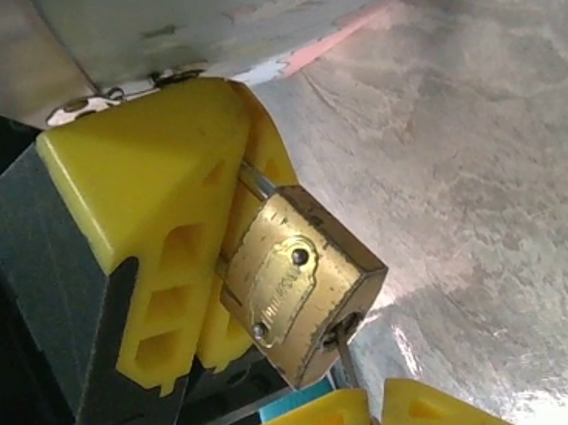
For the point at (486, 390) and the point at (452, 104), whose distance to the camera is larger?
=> point at (486, 390)
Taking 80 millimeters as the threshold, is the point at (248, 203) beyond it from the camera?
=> yes
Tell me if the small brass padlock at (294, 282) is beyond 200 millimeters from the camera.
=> no
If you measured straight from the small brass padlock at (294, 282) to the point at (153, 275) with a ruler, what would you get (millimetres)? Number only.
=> 27
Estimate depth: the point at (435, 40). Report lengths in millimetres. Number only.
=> 107
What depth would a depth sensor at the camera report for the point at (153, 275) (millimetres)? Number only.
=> 119
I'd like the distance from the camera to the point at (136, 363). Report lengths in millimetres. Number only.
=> 127
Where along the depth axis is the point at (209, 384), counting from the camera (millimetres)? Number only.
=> 151
